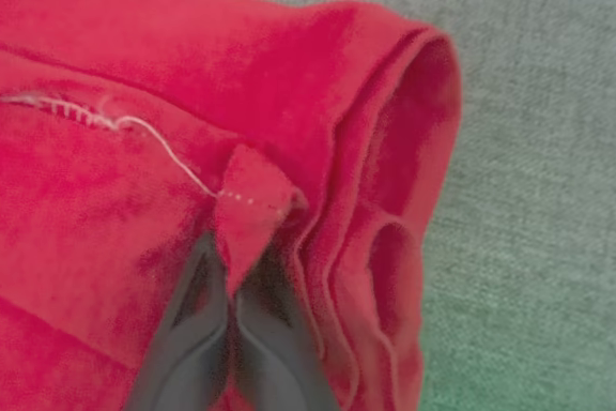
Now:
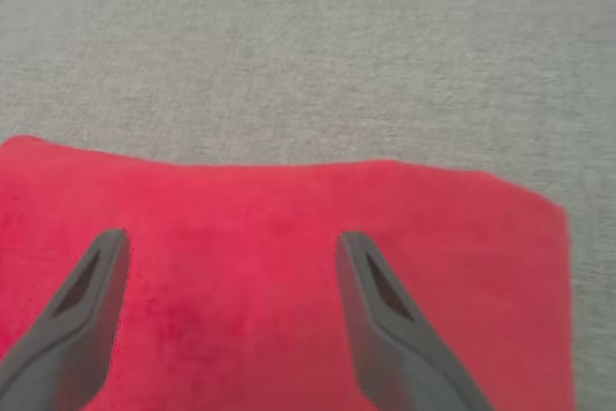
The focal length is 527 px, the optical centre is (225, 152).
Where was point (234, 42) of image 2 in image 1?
out of view
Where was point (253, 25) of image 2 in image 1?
out of view
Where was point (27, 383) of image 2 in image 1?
on the gripper
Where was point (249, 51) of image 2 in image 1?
out of view
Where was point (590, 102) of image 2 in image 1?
out of view
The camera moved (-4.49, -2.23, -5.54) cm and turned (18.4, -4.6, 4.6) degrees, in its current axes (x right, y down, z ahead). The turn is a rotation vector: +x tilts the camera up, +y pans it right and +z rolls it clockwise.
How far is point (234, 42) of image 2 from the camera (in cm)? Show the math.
Match in image 1: out of view, so can't triangulate
Depth by eye ≈ 25.0 cm
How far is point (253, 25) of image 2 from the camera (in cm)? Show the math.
Match in image 1: out of view, so can't triangulate
Depth by eye ≈ 25.5 cm
